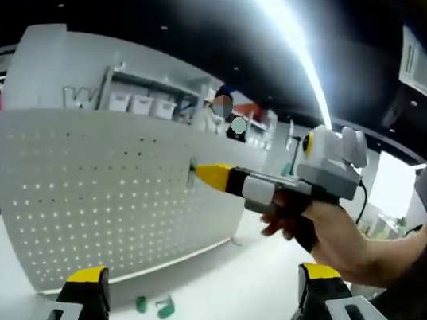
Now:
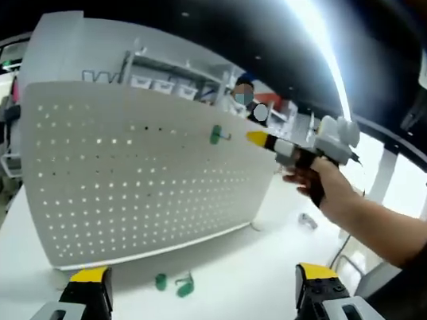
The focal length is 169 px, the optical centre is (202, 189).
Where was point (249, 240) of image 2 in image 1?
[230, 255]
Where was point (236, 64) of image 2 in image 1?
[215, 77]
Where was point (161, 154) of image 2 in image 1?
[128, 178]
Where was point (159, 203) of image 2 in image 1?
[132, 226]
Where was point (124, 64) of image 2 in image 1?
[103, 81]
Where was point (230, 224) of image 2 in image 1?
[209, 241]
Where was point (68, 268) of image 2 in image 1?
[51, 292]
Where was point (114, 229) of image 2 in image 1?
[90, 254]
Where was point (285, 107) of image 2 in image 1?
[264, 116]
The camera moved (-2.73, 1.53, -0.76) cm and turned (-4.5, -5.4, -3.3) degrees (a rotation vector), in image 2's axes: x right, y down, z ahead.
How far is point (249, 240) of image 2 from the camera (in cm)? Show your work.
Match in image 1: (230, 255)
Lens distortion: too large to triangulate
Depth by eye ≈ 57.3 cm
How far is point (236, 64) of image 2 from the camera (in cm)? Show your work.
Match in image 1: (215, 77)
Lens distortion: too large to triangulate
Depth by eye ≈ 293.6 cm
